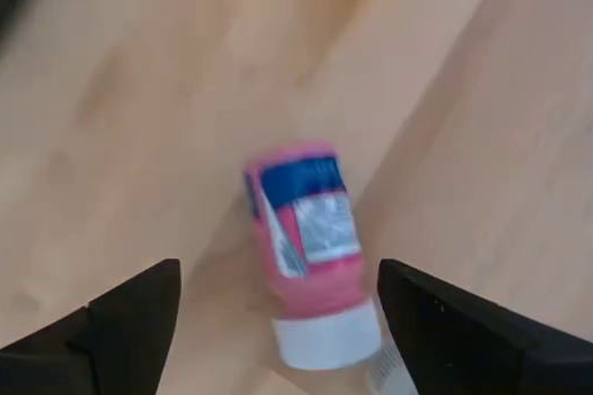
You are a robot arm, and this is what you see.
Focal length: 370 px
The horizontal offset in the image from the tool tip to the pink bottle at (x=303, y=230) is 0.008 meters right.
Looking down the gripper's axis, the fingertips are behind the pink bottle at (x=303, y=230) by 0.025 meters.
